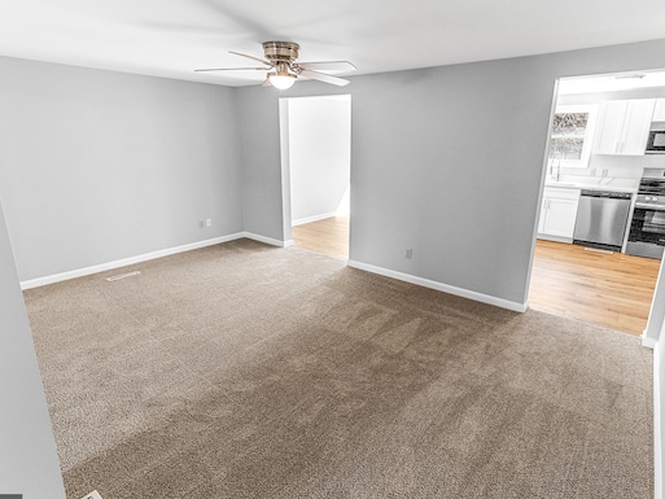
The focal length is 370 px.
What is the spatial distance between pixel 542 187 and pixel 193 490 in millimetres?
3451

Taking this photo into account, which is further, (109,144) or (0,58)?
(109,144)

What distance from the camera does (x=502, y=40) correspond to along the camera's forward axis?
269 cm

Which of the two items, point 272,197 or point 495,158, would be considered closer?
point 495,158

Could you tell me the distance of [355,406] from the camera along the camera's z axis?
240 centimetres

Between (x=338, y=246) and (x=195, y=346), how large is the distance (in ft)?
10.2

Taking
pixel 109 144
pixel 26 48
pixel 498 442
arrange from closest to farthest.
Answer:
pixel 498 442 < pixel 26 48 < pixel 109 144

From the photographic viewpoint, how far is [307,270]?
4823 millimetres

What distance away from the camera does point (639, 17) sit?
210 centimetres

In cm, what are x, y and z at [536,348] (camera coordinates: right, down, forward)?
(169, 82, 304)

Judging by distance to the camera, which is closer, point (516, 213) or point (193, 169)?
point (516, 213)

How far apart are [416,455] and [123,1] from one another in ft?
9.53

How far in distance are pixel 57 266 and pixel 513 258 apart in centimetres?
504

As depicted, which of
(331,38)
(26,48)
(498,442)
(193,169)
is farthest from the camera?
(193,169)

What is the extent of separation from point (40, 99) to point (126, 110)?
83 cm

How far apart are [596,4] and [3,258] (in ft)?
9.24

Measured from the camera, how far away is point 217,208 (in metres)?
5.87

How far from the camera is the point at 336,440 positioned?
2139 mm

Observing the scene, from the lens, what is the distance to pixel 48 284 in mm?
4389

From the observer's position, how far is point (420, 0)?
6.31ft

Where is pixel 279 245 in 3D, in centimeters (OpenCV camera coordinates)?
(-81, -6, 581)

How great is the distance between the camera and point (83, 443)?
7.08 feet

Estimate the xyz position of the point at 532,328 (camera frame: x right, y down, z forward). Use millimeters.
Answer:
(1820, 720, 3339)
